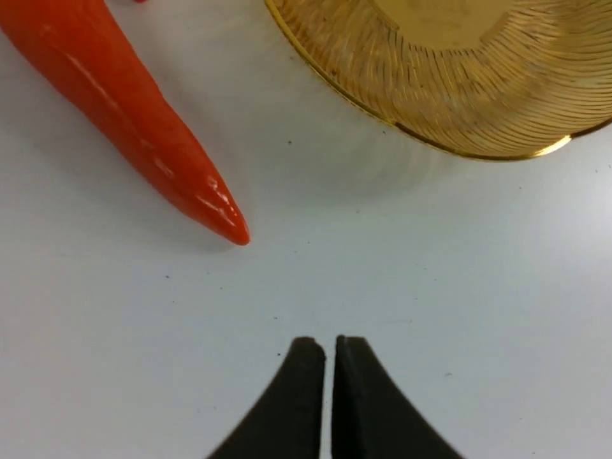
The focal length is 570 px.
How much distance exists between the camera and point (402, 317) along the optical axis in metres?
0.28

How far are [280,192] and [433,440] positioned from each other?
0.667ft

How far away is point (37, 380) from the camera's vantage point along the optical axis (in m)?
0.23

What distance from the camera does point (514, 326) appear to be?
12.01 inches

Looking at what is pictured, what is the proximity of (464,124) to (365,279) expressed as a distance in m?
0.10

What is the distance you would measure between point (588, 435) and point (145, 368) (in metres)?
0.23

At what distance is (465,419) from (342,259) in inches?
3.98

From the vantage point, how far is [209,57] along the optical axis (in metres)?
0.27

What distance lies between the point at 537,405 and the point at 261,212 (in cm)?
17.8

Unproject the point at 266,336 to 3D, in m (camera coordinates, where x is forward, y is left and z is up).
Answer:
(0.259, 0.018, -0.048)

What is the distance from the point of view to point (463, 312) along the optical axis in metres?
0.30

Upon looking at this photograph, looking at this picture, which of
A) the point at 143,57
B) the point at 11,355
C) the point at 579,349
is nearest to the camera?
the point at 11,355

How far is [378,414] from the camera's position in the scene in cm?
8.4

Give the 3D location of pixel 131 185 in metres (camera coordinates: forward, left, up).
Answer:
(0.251, 0.075, 0.019)

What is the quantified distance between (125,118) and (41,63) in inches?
1.49

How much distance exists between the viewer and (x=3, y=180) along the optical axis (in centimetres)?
23.5

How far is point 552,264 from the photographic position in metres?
0.32

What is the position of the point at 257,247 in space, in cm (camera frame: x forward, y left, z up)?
(26.5, 2.2, -0.8)

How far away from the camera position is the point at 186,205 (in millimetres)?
244

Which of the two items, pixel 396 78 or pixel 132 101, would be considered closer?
pixel 132 101

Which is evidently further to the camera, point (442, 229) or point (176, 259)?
point (442, 229)

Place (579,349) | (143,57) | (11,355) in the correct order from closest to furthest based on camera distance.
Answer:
(11,355) → (143,57) → (579,349)
